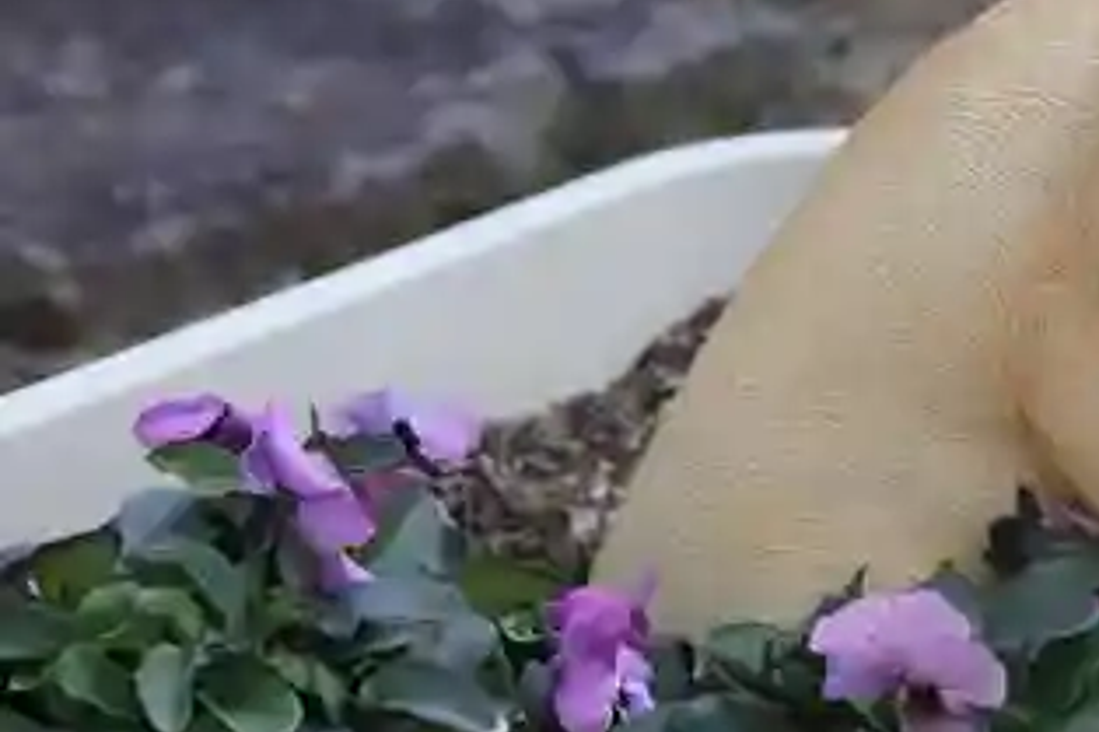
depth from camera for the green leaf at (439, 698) 101.4 centimetres
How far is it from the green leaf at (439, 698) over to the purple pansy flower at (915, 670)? 10.4 centimetres
